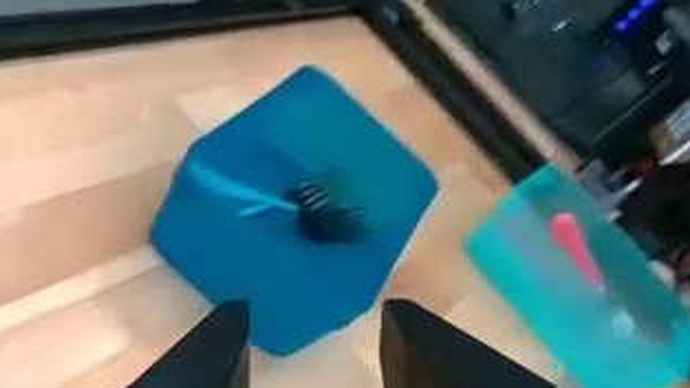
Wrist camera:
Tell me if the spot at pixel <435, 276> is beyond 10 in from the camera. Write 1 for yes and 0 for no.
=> 1
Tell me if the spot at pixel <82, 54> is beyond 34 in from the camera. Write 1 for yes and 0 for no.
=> 0
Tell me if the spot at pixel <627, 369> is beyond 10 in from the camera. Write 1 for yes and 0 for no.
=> 1
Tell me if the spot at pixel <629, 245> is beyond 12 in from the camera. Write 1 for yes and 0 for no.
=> 1
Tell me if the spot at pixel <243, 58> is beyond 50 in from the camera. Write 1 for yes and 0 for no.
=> 0
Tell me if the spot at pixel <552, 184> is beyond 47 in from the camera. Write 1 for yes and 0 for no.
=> 0
